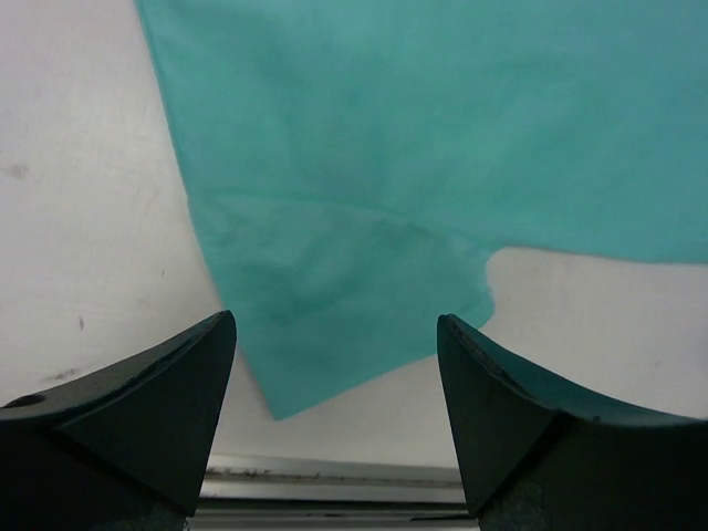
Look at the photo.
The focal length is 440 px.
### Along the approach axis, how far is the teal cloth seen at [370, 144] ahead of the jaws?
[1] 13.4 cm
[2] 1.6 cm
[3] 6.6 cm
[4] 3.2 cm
1

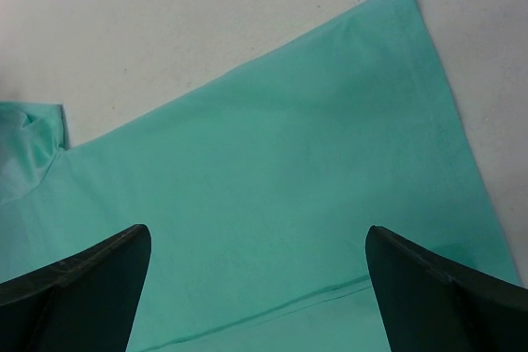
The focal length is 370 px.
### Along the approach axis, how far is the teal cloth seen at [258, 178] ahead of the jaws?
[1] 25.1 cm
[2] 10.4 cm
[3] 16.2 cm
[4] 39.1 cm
2

